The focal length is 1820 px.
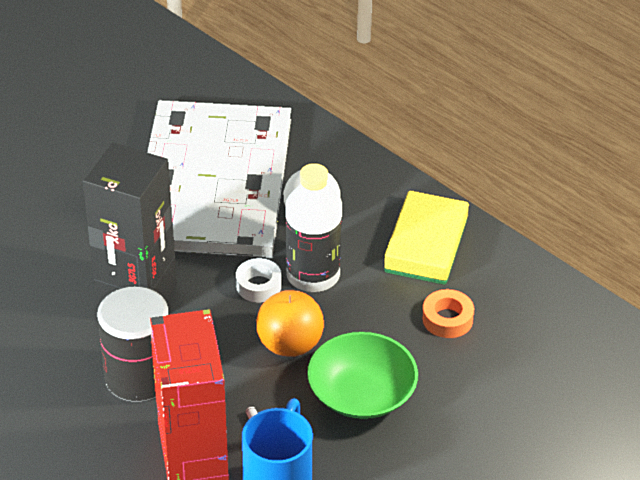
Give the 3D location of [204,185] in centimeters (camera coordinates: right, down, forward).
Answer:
(-13.8, -6.5, 217.9)

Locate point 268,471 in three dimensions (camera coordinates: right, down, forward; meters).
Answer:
(-0.051, 0.231, 1.814)

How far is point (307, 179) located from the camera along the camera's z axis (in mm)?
1987

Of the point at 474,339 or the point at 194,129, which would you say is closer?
the point at 474,339

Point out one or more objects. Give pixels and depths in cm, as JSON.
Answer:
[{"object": "box", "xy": [190, 396], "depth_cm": 177.6}, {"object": "mug", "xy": [277, 444], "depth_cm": 188.9}]

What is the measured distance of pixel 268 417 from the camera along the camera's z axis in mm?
1856

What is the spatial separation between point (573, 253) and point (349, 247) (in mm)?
1209

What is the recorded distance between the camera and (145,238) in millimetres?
1952

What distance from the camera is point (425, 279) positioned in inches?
82.46

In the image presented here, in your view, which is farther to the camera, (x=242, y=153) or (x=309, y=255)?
(x=242, y=153)

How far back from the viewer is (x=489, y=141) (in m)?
3.48

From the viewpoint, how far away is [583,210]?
10.978 ft

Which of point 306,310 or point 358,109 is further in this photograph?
point 358,109

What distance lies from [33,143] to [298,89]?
1.37 meters

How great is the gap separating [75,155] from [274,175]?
25.3 cm

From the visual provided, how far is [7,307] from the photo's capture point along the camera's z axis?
2061 mm

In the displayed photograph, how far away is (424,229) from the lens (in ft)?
6.94

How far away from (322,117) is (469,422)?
51.8 cm
